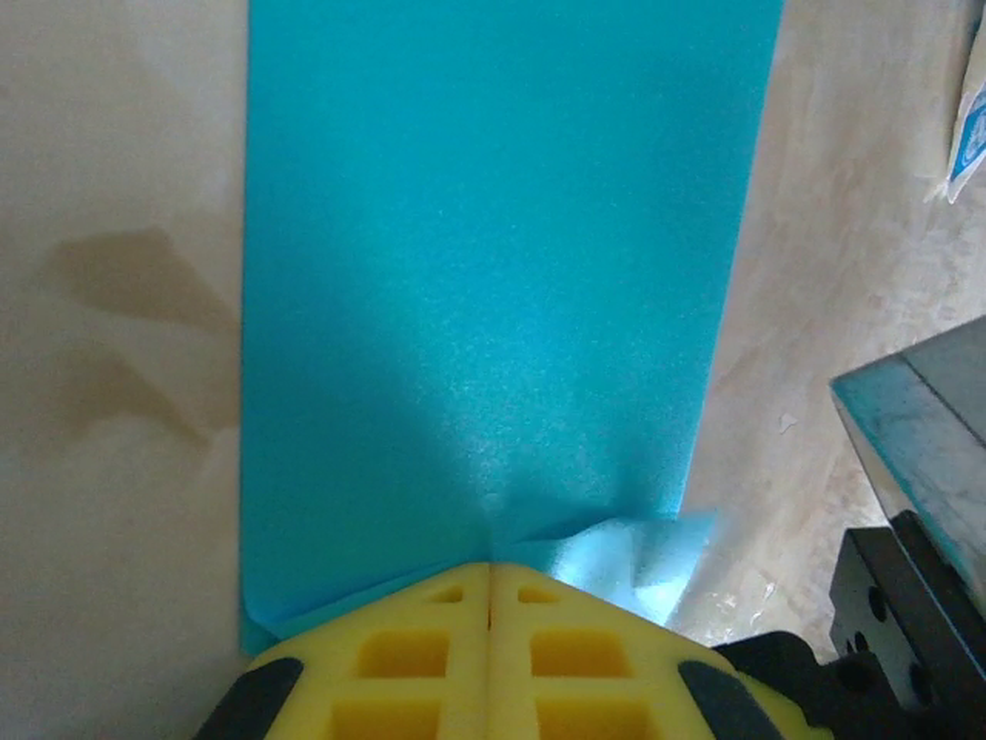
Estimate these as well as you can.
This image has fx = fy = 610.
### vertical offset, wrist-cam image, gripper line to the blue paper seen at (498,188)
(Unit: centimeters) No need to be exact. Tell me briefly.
6 cm up in the wrist view.

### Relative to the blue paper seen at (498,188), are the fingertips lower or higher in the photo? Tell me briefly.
In the photo, the fingertips appear lower than the blue paper seen at (498,188).

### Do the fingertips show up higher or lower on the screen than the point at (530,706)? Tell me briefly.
The fingertips are higher in the photo.

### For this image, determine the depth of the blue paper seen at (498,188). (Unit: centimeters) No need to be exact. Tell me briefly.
8 cm, roughly.

